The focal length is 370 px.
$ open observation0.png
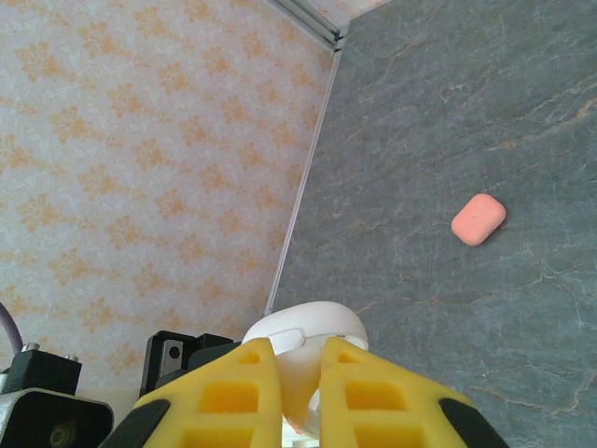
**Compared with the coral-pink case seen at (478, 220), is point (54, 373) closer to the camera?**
Yes

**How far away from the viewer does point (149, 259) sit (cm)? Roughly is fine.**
65 cm

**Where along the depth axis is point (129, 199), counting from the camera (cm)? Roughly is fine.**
62 cm

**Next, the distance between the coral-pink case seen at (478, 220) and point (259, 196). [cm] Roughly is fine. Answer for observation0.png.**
47 cm

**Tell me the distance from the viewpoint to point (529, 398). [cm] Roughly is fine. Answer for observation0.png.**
35 cm

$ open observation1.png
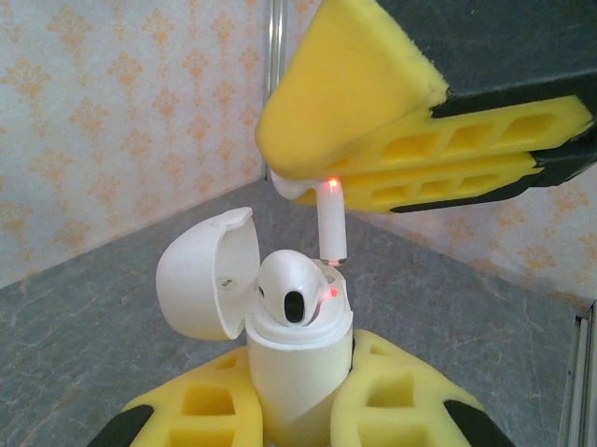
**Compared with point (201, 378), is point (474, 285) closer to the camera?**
No

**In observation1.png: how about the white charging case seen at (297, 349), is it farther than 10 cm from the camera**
No

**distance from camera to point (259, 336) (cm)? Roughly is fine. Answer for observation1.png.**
6 cm

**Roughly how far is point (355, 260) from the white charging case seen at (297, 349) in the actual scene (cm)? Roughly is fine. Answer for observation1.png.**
62 cm

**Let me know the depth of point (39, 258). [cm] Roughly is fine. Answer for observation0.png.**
55 cm

